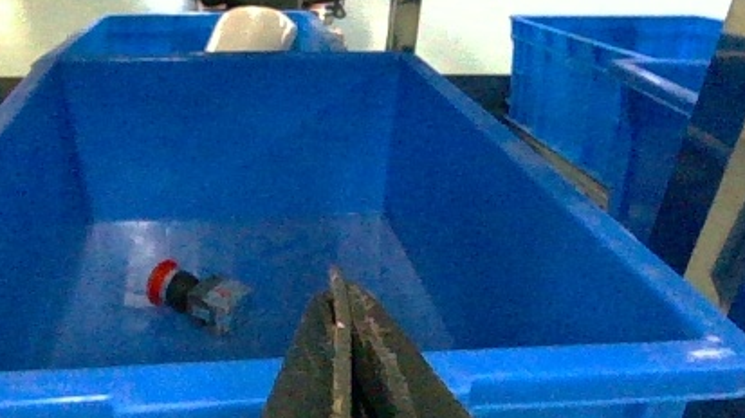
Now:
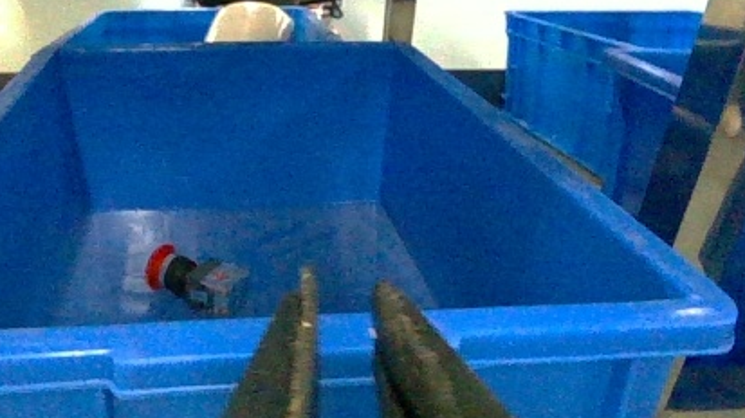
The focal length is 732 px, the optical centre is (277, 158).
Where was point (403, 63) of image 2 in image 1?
[408, 75]
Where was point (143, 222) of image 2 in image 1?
[144, 233]
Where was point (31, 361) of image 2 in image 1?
[28, 407]
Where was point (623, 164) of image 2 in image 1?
[630, 176]
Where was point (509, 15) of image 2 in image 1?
[514, 20]
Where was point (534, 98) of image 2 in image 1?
[540, 104]
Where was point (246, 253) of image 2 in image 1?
[248, 267]
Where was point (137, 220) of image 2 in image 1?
[139, 232]
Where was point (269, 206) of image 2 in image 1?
[272, 217]
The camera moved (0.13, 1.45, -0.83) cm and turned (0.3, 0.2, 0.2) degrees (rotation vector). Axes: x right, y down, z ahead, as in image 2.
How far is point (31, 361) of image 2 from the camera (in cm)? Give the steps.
Same point in image 1: (28, 407)
Lens distortion: small
With the camera's turn undone = (28, 407) rotated by (-0.3, -0.2, -0.2) degrees = (26, 412)
Shift in y = 412 - 361 = 51 px
Pixels from centre = 412 - 158 = 254 px
Depth = (focal length * move down - pixels from centre * move ahead) / shift = (732 * 1.45 - 254 * (-0.83)) / 51 = (1061.4 - (-210.82)) / 51 = 1272.22 / 51 = 24.9 cm
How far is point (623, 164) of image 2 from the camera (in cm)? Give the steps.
Same point in image 1: (630, 176)
Lens distortion: small
With the camera's turn undone = (630, 176) rotated by (-0.3, -0.2, -0.2) degrees = (627, 179)
Shift in y = 179 - 164 = 15 px
Pixels from centre = 179 - 158 = 21 px
Depth = (focal length * move down - pixels from centre * move ahead) / shift = (732 * 1.45 - 21 * (-0.83)) / 15 = (1061.4 - (-17.43)) / 15 = 1078.83 / 15 = 71.9 cm
